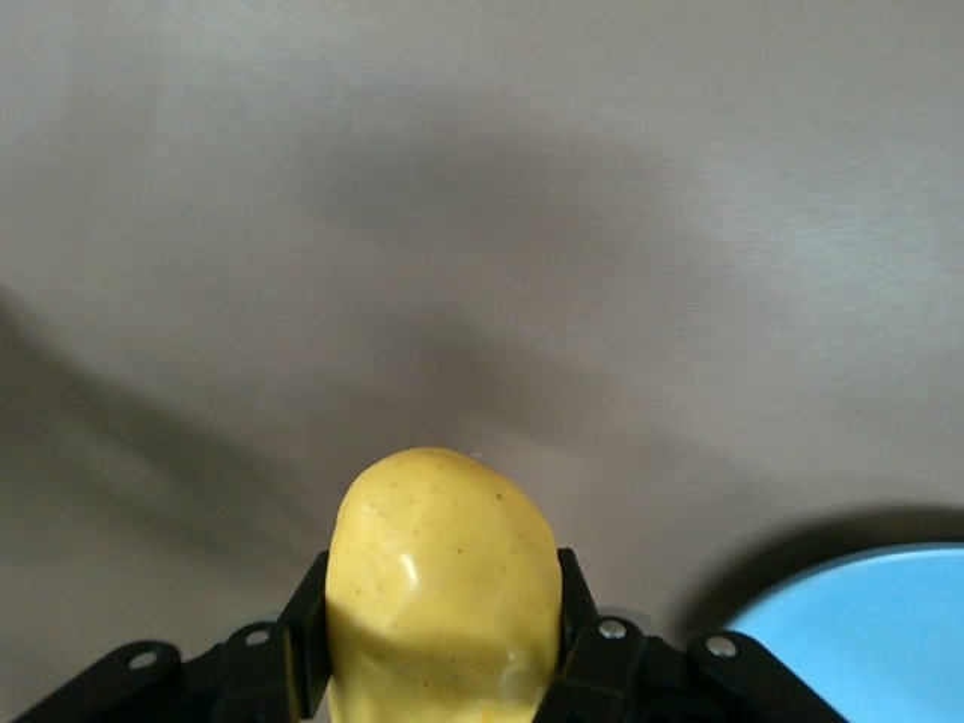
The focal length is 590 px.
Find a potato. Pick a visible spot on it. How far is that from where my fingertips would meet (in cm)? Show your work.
Where the fingertips would meet: pixel (447, 576), depth ≈ 16.4 cm
Potato: pixel (443, 586), depth ≈ 12.4 cm
Forward = object depth - fingertip depth = 12.4 - 16.4 = -4.0 cm
Right of the fingertips ≈ 0.2 cm
Down from the fingertips ≈ -1.2 cm
Total distance = sqrt(forward^2 + right^2 + down^2) = sqrt((-4.0)^2 + 0.2^2 + (-1.2)^2) = 4.2 cm
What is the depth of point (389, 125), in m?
0.231
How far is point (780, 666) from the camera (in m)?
0.101
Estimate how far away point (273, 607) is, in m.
0.308
